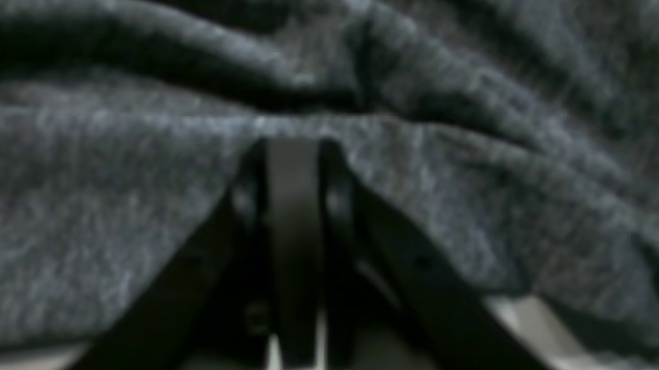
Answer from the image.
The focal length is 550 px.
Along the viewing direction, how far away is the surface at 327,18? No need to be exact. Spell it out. One hundred thirty-three millimetres
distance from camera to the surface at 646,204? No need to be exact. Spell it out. One hundred thirty-five millimetres
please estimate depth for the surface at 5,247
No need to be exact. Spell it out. One hundred nineteen millimetres
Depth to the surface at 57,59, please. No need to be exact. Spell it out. One hundred thirty-two millimetres
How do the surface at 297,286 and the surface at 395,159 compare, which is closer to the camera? The surface at 297,286
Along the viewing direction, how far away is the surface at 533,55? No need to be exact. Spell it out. One hundred thirty-eight millimetres
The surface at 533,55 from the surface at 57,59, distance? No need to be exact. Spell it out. One hundred fifteen millimetres
